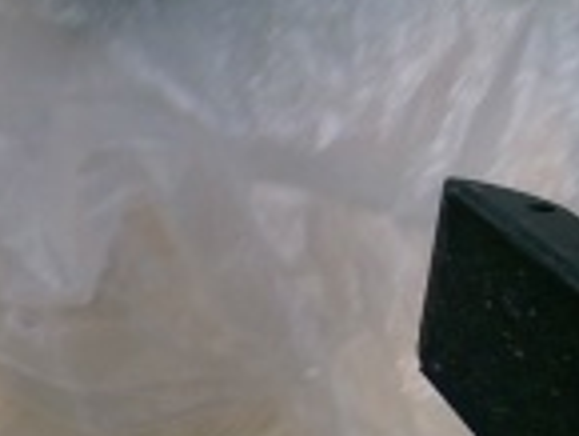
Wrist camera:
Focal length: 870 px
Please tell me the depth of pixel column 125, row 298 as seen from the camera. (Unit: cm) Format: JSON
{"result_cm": 19.1}
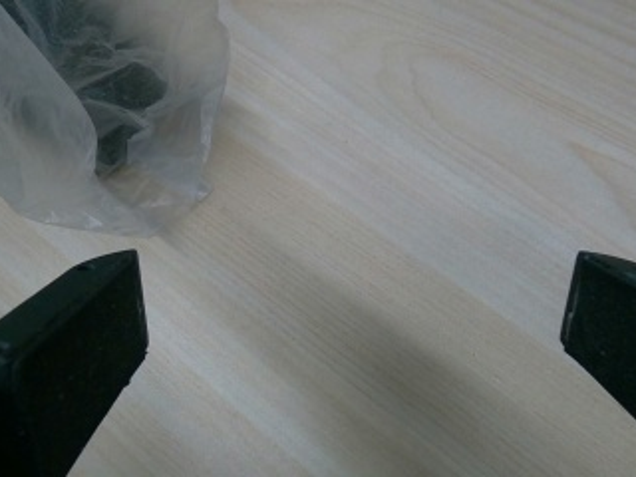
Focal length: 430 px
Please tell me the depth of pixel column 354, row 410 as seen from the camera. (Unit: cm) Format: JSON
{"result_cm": 14.5}
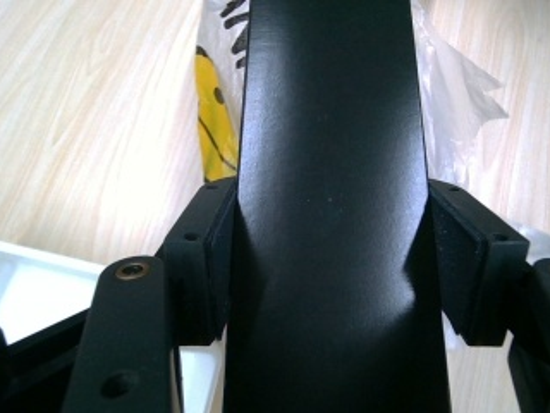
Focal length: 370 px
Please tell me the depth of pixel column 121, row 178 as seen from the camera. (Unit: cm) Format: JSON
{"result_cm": 32.2}
